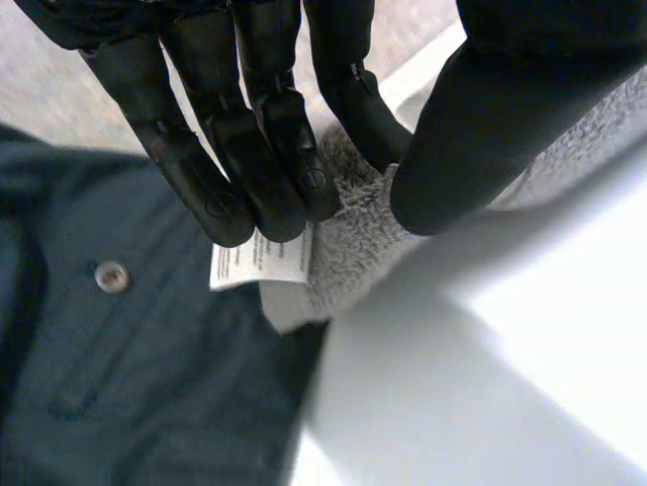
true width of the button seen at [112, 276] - 1.6 centimeters
